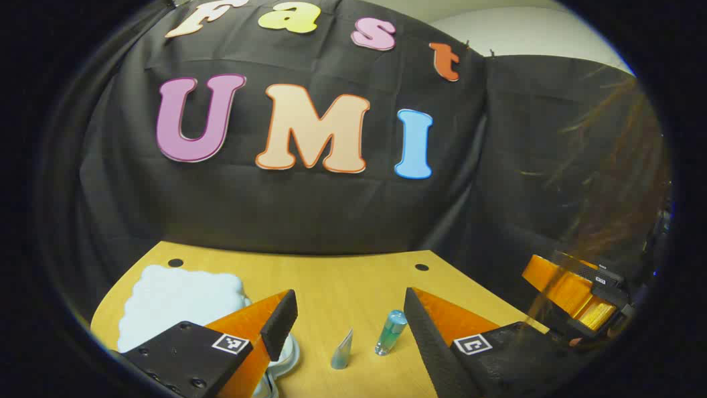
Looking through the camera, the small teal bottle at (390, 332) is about 27 centimetres away.
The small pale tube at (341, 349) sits 22 centimetres from the camera.
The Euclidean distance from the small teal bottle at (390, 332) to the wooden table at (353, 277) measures 35 centimetres.
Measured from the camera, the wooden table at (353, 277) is 62 centimetres away.
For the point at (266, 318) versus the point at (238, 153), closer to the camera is the point at (266, 318).
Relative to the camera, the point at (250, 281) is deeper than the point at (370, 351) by 17 centimetres.
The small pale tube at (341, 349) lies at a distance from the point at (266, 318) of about 21 centimetres.
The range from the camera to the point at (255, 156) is 57 centimetres.
